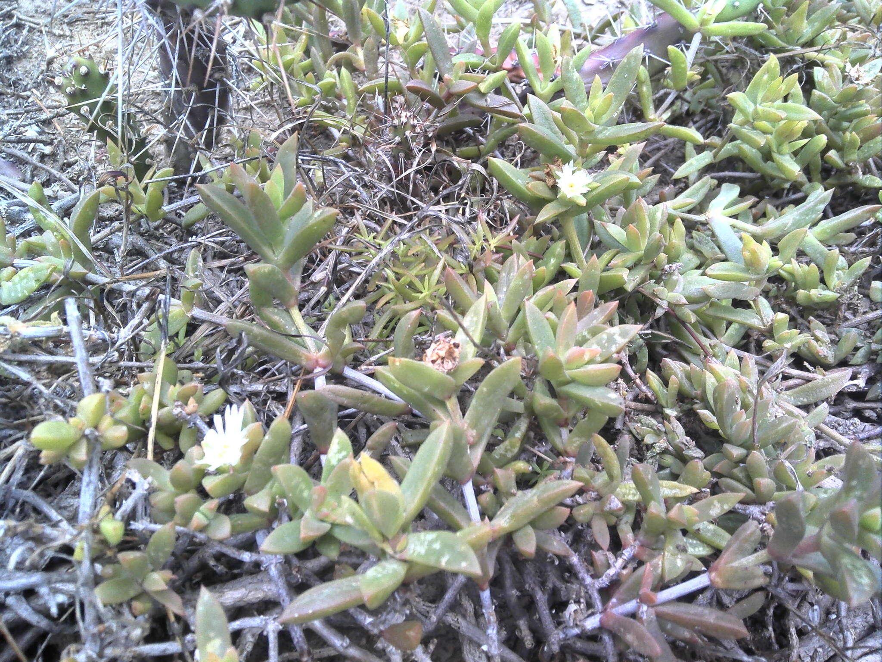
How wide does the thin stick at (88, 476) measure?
0.5 cm.
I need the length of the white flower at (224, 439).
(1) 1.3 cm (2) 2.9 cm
2
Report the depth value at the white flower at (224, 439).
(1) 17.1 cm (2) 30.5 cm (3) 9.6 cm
2
